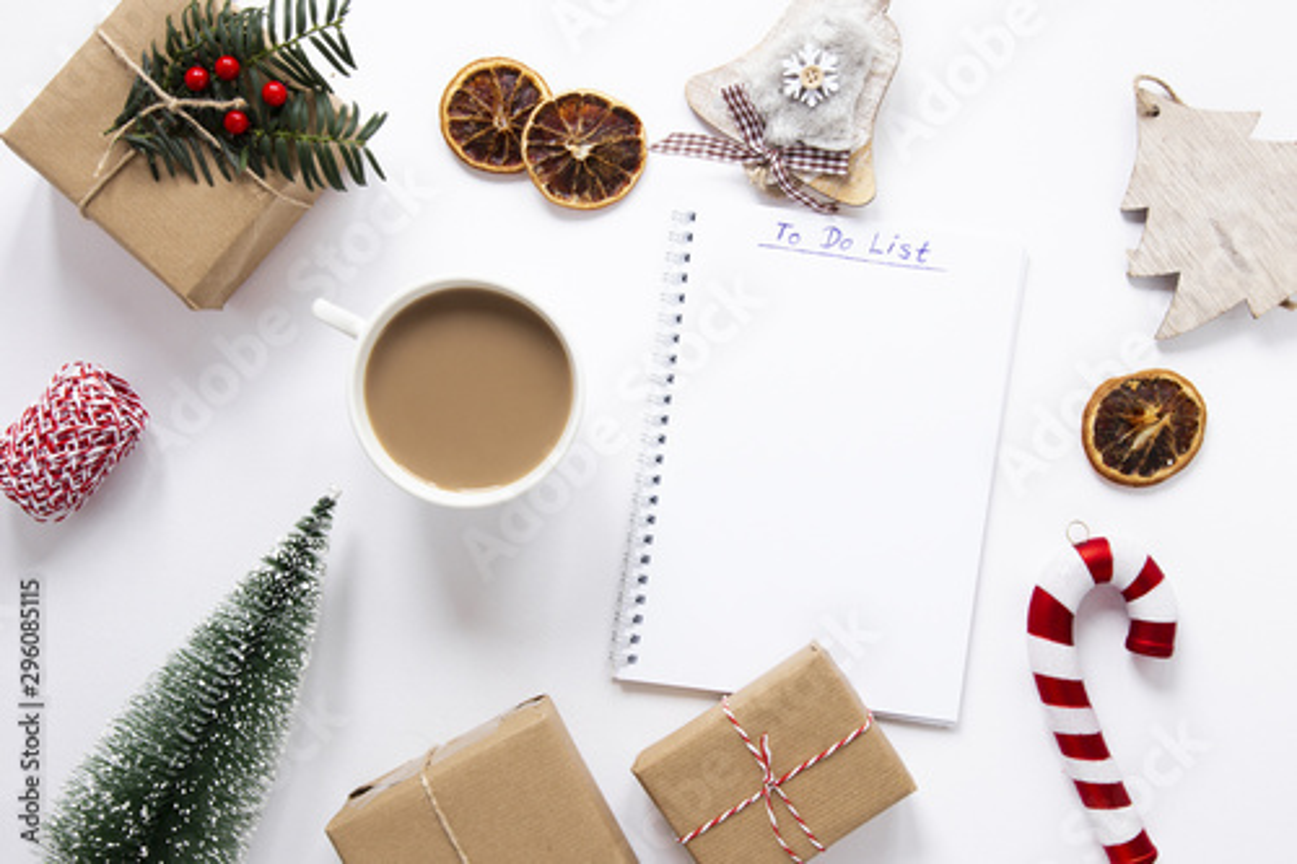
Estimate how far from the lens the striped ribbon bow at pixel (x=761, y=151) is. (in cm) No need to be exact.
approximately 70 cm
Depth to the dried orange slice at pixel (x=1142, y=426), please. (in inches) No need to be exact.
approximately 28 in
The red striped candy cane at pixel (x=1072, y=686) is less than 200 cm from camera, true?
yes
